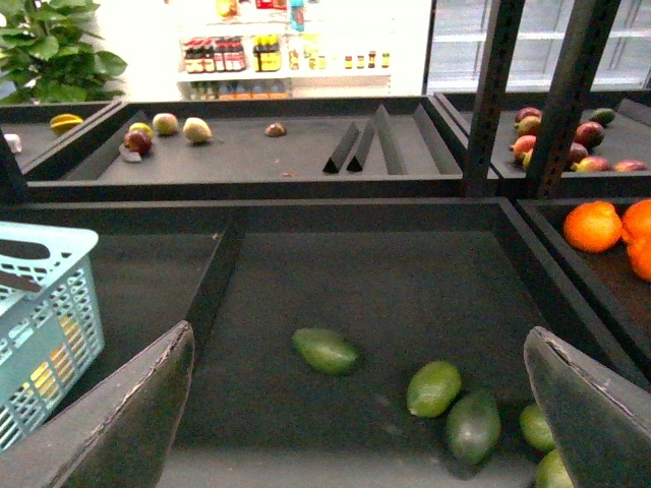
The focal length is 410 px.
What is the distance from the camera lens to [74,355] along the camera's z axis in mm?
544

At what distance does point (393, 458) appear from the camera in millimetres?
477

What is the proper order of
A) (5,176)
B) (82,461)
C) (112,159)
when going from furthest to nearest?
(112,159), (5,176), (82,461)

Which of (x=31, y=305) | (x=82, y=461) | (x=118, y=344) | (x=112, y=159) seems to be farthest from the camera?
(x=112, y=159)

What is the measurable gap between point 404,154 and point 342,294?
667 millimetres

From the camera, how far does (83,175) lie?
115.1cm

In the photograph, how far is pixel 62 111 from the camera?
62.50 inches

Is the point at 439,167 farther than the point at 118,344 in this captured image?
Yes

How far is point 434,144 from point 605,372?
48.78 inches

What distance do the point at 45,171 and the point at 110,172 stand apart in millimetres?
161

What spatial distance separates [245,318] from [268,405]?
17.5 cm

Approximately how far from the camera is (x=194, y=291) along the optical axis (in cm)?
66.9

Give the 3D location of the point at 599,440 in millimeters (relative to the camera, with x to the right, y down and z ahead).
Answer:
(52, 37, 76)

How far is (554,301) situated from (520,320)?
0.200ft

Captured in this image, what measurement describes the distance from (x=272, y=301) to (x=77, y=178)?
0.787 metres

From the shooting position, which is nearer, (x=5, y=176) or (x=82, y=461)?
(x=82, y=461)

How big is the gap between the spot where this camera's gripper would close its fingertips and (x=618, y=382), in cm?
5.4

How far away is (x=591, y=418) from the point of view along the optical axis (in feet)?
0.256

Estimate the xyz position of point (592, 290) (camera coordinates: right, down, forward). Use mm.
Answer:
(405, 63, 609)

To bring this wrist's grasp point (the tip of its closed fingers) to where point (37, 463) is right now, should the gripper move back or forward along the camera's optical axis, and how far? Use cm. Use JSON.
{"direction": "back", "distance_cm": 4.2}

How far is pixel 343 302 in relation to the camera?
2.324 ft

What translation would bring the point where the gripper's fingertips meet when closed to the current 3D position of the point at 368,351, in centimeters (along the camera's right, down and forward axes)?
(5.7, 13.3, 51.2)

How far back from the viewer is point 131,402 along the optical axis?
0.072 m

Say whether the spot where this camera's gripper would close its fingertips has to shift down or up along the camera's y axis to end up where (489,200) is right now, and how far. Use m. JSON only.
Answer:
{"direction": "up", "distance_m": 0.125}

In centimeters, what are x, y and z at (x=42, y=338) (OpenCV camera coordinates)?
(-33.7, 10.6, 47.6)

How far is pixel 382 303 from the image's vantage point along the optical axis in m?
0.704

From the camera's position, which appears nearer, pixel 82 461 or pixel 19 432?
pixel 82 461
